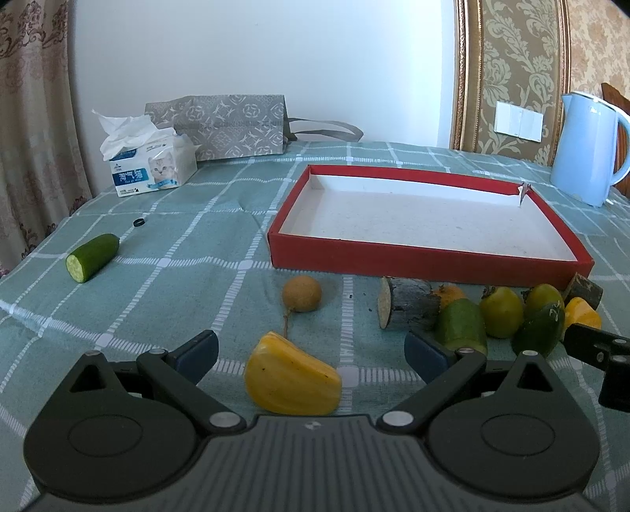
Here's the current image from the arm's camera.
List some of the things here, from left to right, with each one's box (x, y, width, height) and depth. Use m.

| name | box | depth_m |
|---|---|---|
| cut green cucumber | [65, 234, 55, 49] | 0.237 |
| tissue pack | [109, 135, 88, 62] | 0.406 |
| gray patterned bag | [145, 95, 218, 66] | 0.502 |
| yellow fruit piece | [244, 332, 98, 84] | 0.136 |
| red and white tray | [268, 165, 326, 124] | 0.306 |
| wood log piece | [377, 277, 64, 53] | 0.176 |
| yellow fruit piece | [433, 284, 34, 28] | 0.184 |
| cut green cucumber | [435, 298, 52, 57] | 0.156 |
| white wall switch | [494, 101, 49, 41] | 0.607 |

